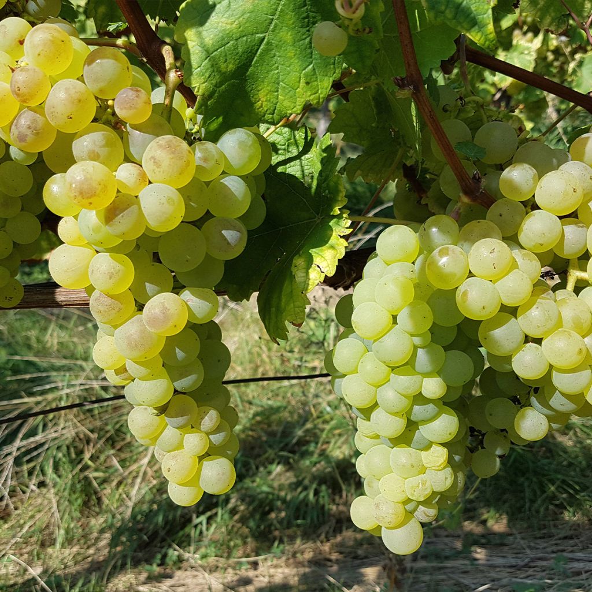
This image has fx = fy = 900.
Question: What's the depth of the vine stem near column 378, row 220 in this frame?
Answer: About 36.1 centimetres.

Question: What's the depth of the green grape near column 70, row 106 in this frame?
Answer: About 29.8 centimetres.

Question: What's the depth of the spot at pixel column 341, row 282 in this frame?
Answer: About 41.9 centimetres.

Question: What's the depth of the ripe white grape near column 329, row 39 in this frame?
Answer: About 30.4 centimetres.

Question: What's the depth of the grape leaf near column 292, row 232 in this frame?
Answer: About 37.7 centimetres.

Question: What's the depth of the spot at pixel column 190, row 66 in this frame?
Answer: About 31.8 centimetres.

